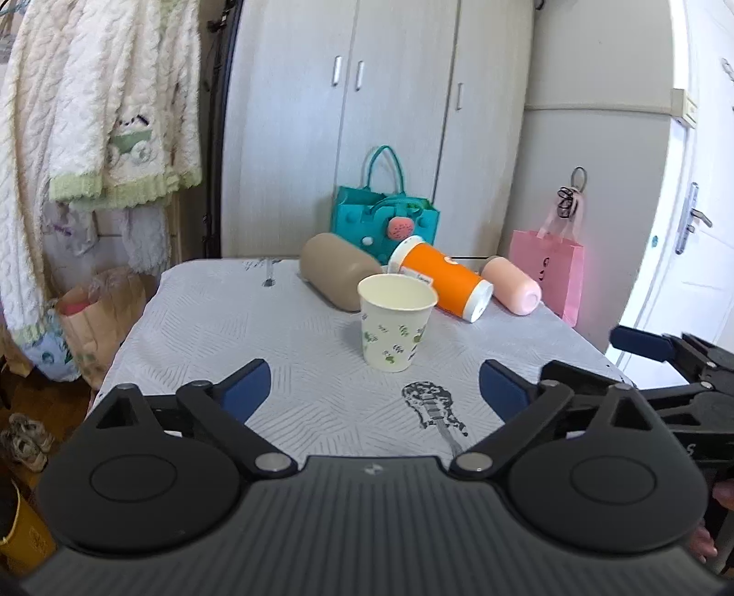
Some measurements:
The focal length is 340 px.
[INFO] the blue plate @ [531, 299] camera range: Not visible.
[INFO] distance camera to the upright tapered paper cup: 30.0 centimetres.
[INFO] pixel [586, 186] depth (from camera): 88.9 centimetres.
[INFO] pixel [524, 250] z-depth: 108.1 centimetres.
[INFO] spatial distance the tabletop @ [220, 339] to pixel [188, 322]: 5.3 centimetres.
